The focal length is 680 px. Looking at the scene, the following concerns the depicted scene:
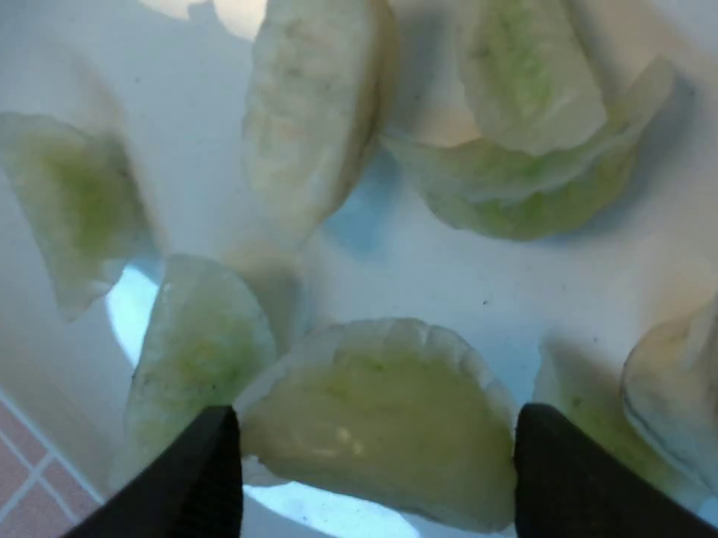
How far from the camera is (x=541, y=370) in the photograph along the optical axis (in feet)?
0.535

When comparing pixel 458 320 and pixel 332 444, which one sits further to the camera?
pixel 458 320

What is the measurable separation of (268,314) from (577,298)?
75mm

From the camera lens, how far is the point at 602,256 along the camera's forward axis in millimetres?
156

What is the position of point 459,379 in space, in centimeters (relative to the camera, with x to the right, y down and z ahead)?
(1.7, 1.9, 11.8)

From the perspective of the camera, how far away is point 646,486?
87 millimetres

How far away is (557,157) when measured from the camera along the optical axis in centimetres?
13.6

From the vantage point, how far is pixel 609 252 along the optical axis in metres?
0.156

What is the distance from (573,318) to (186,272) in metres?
0.093

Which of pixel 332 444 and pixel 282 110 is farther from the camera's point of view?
pixel 282 110

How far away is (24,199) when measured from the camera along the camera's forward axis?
17.2cm

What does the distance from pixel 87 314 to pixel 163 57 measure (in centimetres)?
7.5

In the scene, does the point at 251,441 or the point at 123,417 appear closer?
the point at 251,441

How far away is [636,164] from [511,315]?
0.145ft

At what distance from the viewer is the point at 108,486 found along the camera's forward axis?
0.626 feet

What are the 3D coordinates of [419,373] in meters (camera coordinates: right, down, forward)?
(0.010, 0.018, 0.116)

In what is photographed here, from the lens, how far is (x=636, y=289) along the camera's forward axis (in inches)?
6.16

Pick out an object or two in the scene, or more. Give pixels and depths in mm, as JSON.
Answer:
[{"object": "green dumpling", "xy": [377, 418], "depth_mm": 111}]
